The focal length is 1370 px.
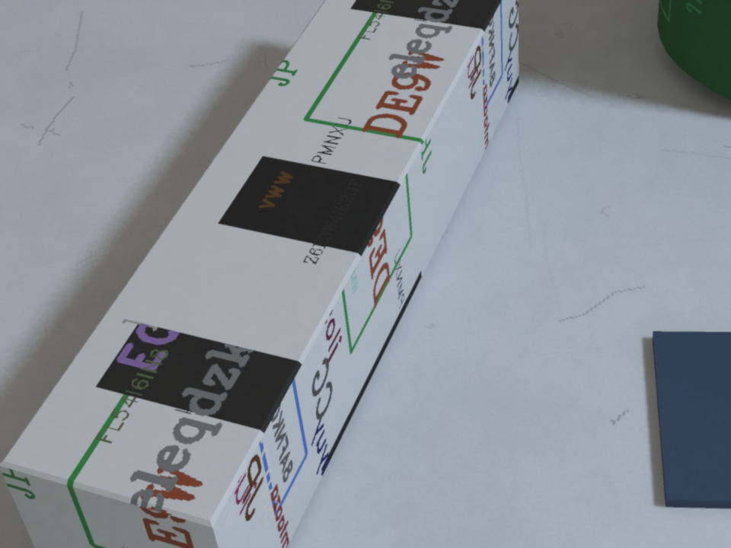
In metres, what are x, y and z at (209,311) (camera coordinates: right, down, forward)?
(-0.033, 0.008, 0.291)

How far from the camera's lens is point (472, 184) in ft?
1.23

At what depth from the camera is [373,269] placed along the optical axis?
1.019 feet

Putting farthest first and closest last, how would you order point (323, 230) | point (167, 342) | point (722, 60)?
point (722, 60) > point (323, 230) > point (167, 342)

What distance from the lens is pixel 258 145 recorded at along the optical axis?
330 millimetres

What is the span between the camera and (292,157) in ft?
1.07

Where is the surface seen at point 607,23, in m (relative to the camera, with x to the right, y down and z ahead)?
(0.074, -0.077, 0.422)

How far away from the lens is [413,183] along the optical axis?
32.6cm

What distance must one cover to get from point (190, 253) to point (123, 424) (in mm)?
49

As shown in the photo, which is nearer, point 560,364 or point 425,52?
point 560,364

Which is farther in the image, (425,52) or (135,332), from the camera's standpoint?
(425,52)

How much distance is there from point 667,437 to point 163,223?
14.9 cm

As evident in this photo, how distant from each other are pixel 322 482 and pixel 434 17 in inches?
5.15

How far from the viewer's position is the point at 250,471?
0.869ft

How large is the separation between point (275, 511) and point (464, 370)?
6.6 cm

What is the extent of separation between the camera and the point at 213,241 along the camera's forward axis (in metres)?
0.31

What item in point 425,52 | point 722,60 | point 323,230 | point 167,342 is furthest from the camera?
point 722,60

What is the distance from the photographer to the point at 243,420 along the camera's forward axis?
0.883 ft

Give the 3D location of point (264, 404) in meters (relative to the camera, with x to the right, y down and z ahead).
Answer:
(-0.020, 0.026, 0.272)

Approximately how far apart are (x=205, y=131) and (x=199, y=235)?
0.10 meters

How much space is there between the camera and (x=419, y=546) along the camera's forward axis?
0.958 feet

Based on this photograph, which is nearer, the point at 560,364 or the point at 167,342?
the point at 167,342

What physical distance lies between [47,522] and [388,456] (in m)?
0.08
